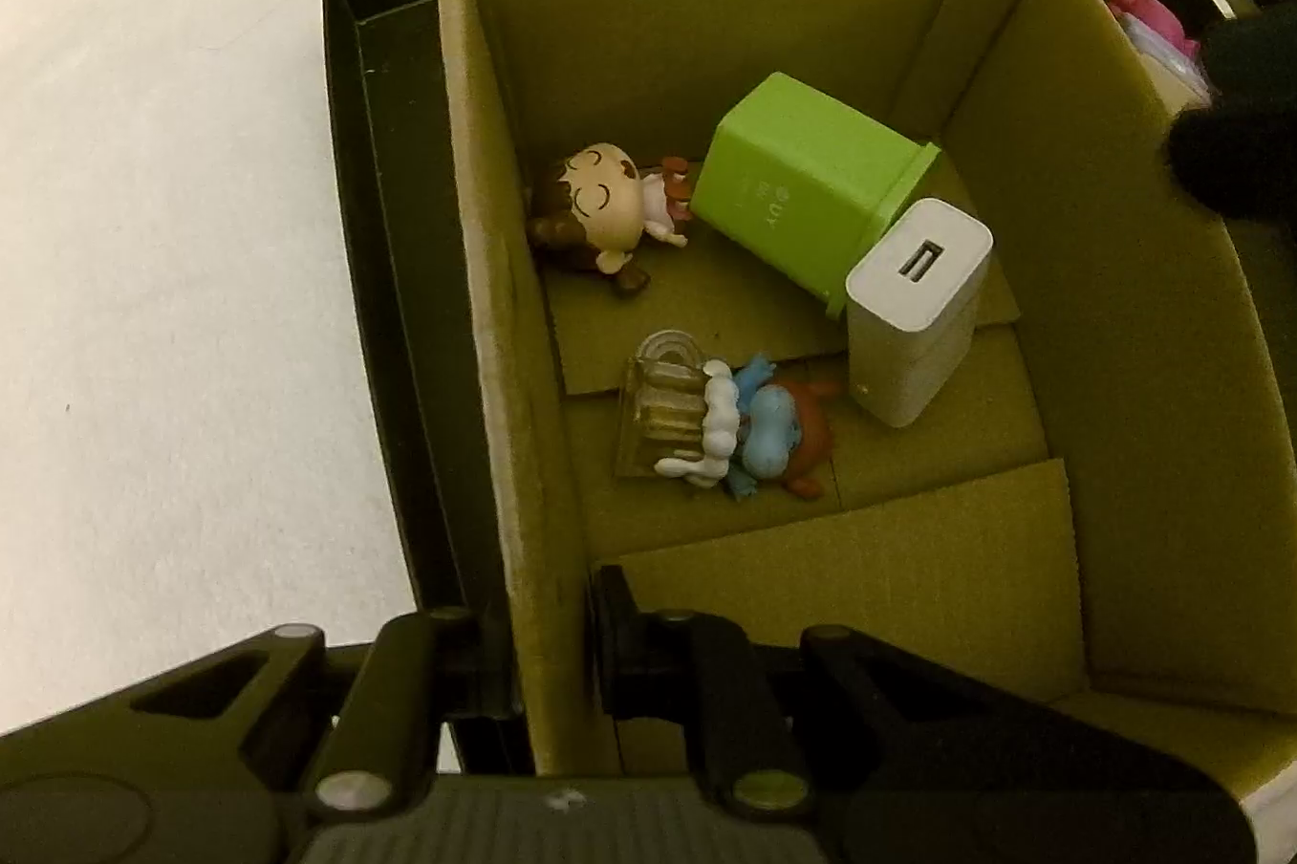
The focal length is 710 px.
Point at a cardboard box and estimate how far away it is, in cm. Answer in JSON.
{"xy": [1086, 531], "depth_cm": 16.4}
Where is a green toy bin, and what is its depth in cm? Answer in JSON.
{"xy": [804, 178], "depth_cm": 15.6}
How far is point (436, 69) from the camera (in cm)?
24.2
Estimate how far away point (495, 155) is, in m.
0.131
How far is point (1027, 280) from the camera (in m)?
0.177
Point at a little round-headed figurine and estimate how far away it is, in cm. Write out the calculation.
Pixel: (592, 212)
Edges: (573, 268), (638, 173)
Span in the image = √((638 − 573)² + (268 − 173)²) = 115 px
Physical span ≈ 3.1 cm
Distance from the camera = focal length × physical span / span in the image = 710 × 3.1 / 115 = 19.1 cm
